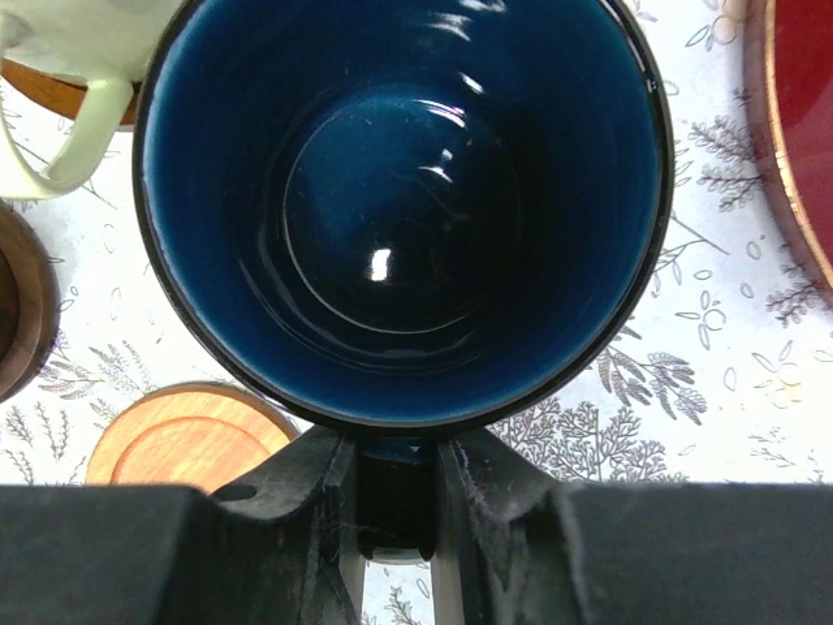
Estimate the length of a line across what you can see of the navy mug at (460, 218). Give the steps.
Real size ≈ 8.9 cm
Opposite edges: (139, 218), (668, 218)
Apparent size = 668 - 139 = 529 px
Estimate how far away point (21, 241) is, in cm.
20.6
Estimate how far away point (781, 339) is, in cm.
21.2
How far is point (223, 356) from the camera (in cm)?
9.8
